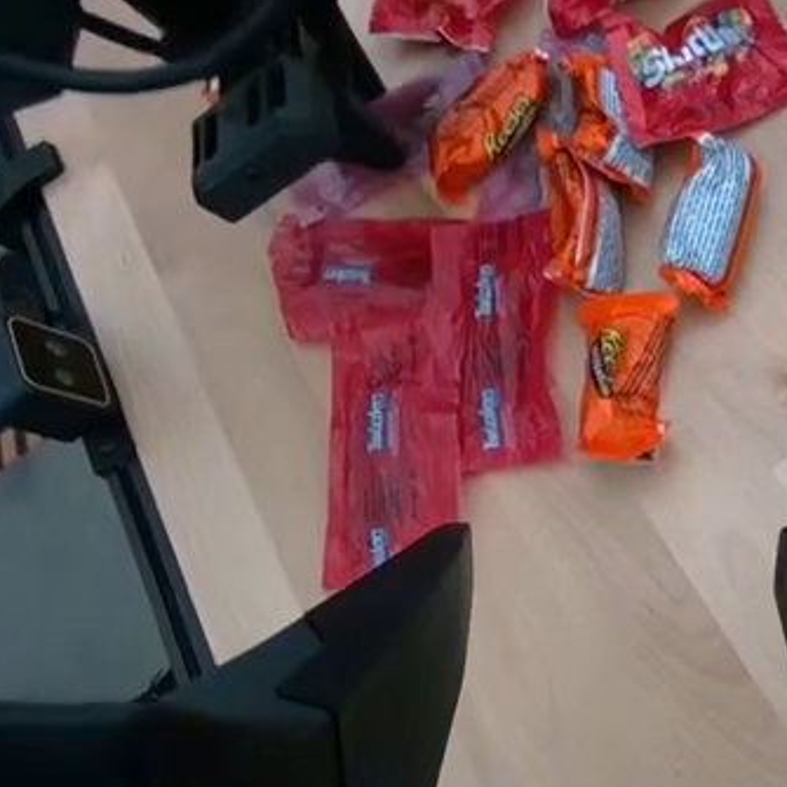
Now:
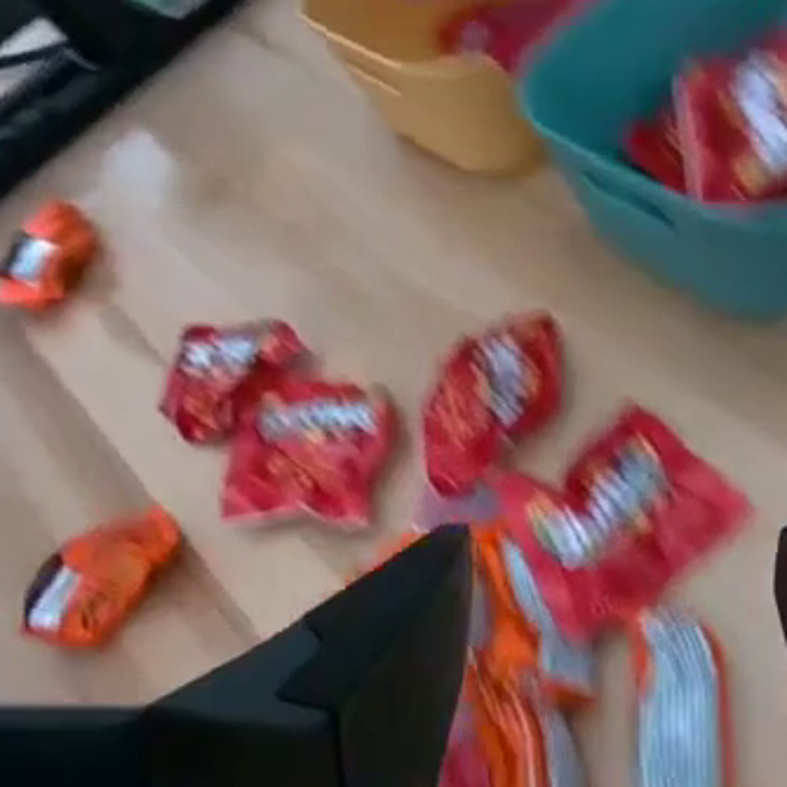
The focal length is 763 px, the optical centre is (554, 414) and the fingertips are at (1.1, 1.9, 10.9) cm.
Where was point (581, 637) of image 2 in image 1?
[647, 143]
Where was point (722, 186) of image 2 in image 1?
out of view
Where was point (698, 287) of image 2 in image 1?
out of view
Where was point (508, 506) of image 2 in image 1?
[613, 40]
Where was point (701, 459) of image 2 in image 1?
out of view
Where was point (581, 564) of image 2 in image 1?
[662, 89]
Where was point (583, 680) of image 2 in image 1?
[641, 177]
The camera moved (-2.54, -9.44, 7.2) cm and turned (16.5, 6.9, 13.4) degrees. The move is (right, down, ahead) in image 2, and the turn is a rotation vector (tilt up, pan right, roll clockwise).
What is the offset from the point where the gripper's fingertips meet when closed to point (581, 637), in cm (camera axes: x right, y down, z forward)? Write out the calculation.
In image 1: (647, 143)
Lens distortion: small
Without the rotation = (647, 143) rotated by (-16.5, -6.9, -13.4) degrees = (516, 370)
Shift in y = 370 - 637 = -267 px
Pixels from centre = 370 - 414 = -44 px
Depth = (focal length · move down - pixels from centre · move ahead) / shift = (763 · (-9.44) - (-44) · 7.2) / (-267) = (-7202.72 - (-316.8)) / (-267) = -6885.92 / (-267) = 25.8 cm
Right of the camera = (x - centre x) · depth / focal length = (581 - 554) · 25.8 / 763 = 0.9 cm
Down from the camera = (y - centre y) · depth / focal length = (637 - 414) · 25.8 / 763 = 7.5 cm
From the fingertips = (right, down, depth) - fingertips = (0.9, 7.5, 25.8) - (1.1, 1.9, 10.9) = (-0.2, 5.6, 14.9) cm
If I closed now, would that point be between the fingertips? no
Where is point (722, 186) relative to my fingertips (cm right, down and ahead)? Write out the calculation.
In image 1: out of view, so can't triangulate
Estimated depth ≈ 29.7 cm
Right of the camera = (x - centre x) · depth / focal length = (722 - 554) · 29.7 / 763 = 6.5 cm
Down from the camera = (y - centre y) · depth / focal length = (186 - 414) · 29.7 / 763 = -8.9 cm
From the fingertips = (right, down, depth) - fingertips = (6.5, -8.9, 29.7) - (1.1, 1.9, 10.9) = (5.4, -10.8, 18.8) cm
If I closed now, would that point be between the fingertips? no
